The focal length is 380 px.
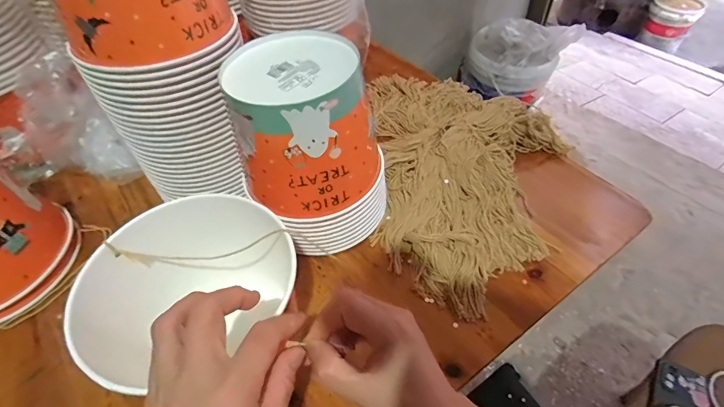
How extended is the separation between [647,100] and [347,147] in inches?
85.73

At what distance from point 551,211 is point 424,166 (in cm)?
16.5

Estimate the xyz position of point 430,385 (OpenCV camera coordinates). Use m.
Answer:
(0.046, 0.121, 0.256)

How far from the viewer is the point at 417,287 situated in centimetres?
41.6

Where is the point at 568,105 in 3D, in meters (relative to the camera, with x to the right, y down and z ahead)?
(0.919, -0.436, 1.711)

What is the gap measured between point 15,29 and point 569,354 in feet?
4.199

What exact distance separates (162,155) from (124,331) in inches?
8.12

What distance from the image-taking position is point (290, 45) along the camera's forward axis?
38.8cm

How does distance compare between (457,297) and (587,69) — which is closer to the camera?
(457,297)

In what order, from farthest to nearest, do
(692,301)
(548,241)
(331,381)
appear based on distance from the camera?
(692,301) → (548,241) → (331,381)

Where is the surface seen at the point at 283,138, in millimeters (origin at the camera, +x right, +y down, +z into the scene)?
(-69, -57, 337)

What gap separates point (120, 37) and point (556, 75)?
2063 mm

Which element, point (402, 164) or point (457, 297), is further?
point (402, 164)

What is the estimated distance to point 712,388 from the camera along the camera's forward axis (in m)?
0.591

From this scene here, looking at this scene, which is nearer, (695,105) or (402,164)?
(402,164)

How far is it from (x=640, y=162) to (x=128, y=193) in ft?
5.472

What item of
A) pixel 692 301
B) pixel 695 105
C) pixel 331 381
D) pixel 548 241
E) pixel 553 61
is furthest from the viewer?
pixel 695 105

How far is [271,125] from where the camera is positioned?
32.9 centimetres

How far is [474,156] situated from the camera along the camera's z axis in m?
0.484

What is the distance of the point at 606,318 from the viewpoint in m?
1.080

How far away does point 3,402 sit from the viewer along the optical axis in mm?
368

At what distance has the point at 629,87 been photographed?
6.621ft

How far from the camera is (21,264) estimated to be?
0.413 m
